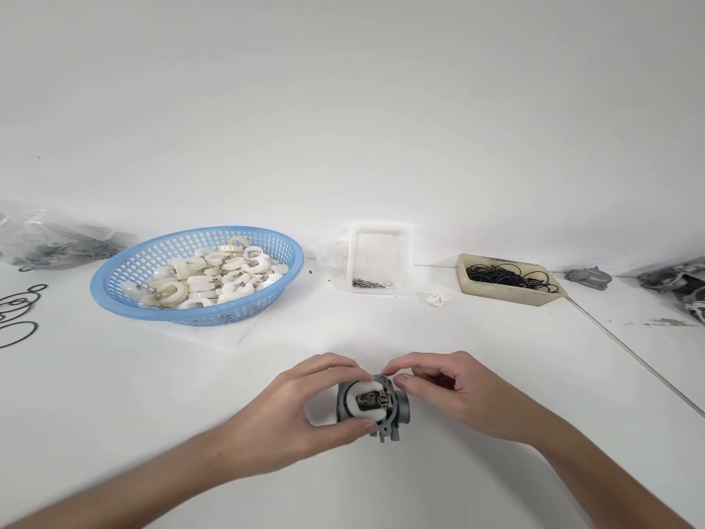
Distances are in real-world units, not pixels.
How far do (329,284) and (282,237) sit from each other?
0.493ft

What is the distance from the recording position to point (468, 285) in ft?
1.487

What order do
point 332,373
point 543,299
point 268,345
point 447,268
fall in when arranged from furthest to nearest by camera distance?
point 447,268
point 543,299
point 268,345
point 332,373

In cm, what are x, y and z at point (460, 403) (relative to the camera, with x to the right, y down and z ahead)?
(9.1, 15.4, 19.9)

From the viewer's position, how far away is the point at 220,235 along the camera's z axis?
0.460m

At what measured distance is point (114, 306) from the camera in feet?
0.854

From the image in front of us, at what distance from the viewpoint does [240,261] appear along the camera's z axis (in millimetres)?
417

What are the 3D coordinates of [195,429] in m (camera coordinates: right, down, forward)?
(-0.157, 0.216, 0.228)

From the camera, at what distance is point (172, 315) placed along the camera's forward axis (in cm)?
26.9

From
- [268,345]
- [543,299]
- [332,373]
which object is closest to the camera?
[332,373]

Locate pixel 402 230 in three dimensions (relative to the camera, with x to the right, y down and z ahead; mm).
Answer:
(98, -89, 455)

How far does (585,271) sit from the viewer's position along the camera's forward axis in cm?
52.8

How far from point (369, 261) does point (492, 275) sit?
0.258 m

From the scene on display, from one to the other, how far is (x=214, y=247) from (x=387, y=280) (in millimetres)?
365

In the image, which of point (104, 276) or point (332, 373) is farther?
point (104, 276)

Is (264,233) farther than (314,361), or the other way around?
(264,233)

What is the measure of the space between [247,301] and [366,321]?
195 millimetres

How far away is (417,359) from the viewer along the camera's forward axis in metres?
0.235

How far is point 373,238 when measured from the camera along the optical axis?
1.545 feet

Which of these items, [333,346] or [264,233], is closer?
[333,346]

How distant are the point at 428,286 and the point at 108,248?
27.13 inches

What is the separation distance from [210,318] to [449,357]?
29.7cm

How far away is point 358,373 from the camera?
237mm
